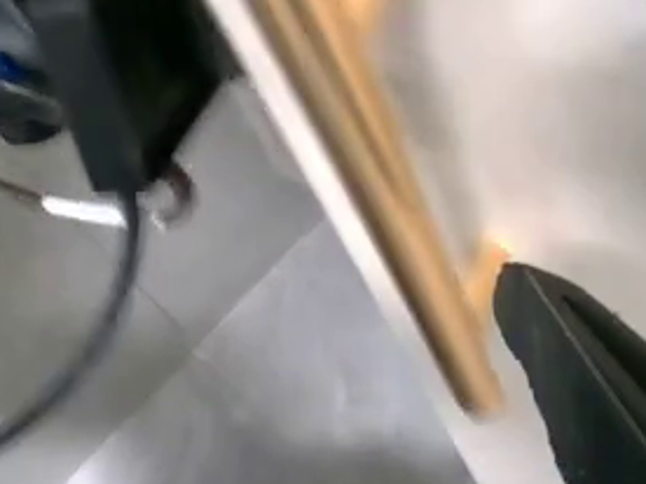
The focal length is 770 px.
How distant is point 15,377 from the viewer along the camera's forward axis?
0.78 meters

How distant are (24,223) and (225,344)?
31.9 centimetres

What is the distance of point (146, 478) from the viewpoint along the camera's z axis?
34.79 inches

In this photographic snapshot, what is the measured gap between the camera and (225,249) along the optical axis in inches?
35.00

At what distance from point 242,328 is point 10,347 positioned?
28.7 cm

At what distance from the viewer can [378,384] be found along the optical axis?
2.742 ft

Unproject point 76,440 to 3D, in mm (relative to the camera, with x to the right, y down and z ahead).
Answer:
(-300, 244, 893)

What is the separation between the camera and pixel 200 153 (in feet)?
2.62

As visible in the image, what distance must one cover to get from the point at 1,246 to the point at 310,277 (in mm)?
377

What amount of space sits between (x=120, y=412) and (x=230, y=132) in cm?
37.5

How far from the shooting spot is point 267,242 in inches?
36.60

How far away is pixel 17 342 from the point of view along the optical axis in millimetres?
761

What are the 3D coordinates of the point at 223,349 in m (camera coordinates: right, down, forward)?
(-0.122, 0.131, 0.931)

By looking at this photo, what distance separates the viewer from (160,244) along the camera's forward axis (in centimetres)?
82.5
